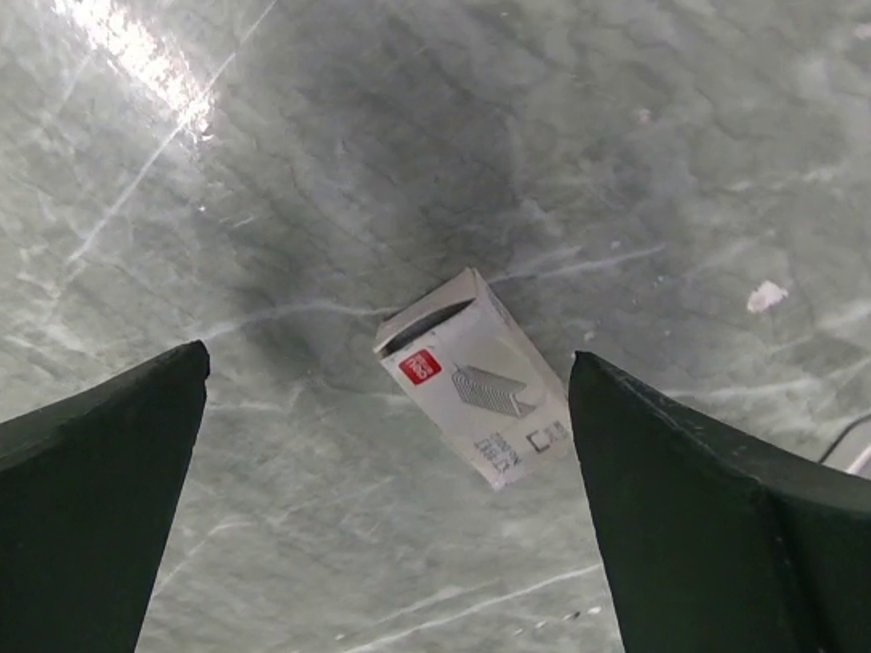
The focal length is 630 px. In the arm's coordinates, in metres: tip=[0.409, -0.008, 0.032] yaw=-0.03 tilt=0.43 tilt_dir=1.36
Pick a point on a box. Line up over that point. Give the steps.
Box: pixel (453, 349)
Going straight down, the gripper lands at: (385, 342)
Gap right in the picture ≈ 0.017 m
Gap up in the picture ≈ 0.000 m
Picture right, in the arm's axes = (cos(yaw), sin(yaw)) = (cos(-0.03), sin(-0.03)) = (1.000, -0.030)
Picture up, in the arm's axes = (-sin(yaw), cos(yaw)) = (0.030, 1.000)
Move = gap right × picture right + gap up × picture up = 0.017 × (1.000, -0.030) + 0.000 × (0.030, 1.000) = (0.017, -0.001) m
Target = tip + move = (0.409, -0.008) + (0.017, -0.001) = (0.426, -0.009) m
Length of the move = √(0.017² + (-0.001)²) = 0.017 m
Lined up before moving (within 0.02 m)? 0.017 < 0.02, so yes
